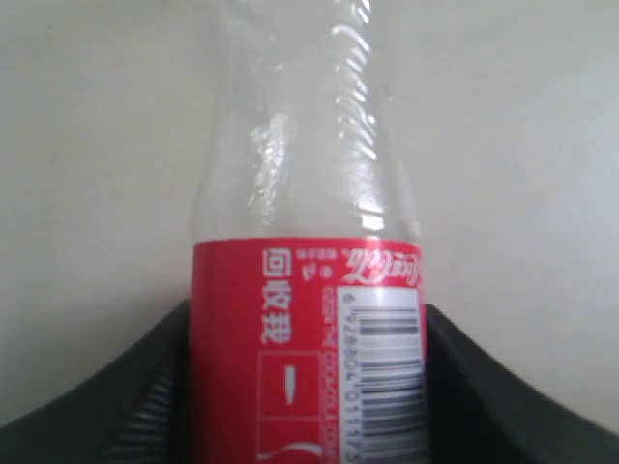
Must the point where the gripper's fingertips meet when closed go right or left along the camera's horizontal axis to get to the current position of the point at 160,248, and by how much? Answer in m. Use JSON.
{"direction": "left", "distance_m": 0.051}

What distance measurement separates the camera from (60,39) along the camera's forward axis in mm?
175

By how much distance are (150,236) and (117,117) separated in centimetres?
4.5

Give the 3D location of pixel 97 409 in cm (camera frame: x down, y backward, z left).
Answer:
(2.9, -7.0, 3.0)

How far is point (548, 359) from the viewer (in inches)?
6.59

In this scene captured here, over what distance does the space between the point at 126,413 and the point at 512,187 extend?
0.522 feet

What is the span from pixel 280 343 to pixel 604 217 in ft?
0.523

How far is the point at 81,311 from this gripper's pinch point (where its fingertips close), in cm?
7.9

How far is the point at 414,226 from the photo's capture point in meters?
0.173

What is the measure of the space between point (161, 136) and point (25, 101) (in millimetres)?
47

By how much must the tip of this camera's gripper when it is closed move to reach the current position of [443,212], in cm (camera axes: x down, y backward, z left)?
(-3.1, -5.7, -4.9)

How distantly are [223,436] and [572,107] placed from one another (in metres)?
0.193

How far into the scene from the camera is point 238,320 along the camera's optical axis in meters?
0.084

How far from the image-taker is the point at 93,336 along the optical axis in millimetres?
149

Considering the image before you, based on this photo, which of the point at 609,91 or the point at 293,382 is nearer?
the point at 293,382

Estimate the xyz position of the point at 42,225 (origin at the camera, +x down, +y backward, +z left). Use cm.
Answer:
(0.5, -15.6, 8.6)

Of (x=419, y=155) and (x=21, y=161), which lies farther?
(x=419, y=155)

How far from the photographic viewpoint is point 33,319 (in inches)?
5.84

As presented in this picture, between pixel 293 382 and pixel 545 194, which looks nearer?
pixel 293 382

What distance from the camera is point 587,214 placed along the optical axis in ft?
0.606

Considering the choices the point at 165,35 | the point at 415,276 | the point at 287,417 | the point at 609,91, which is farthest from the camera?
the point at 609,91

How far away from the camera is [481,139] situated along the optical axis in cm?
18.7

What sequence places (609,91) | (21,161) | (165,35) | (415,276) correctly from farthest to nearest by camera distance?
(609,91) → (165,35) → (21,161) → (415,276)

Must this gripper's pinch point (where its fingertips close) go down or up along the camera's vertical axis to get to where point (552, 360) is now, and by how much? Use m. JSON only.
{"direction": "down", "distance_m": 0.020}

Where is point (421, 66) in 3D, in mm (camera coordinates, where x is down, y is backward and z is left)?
(-58, -193, -46)

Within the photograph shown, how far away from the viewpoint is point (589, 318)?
6.82 inches
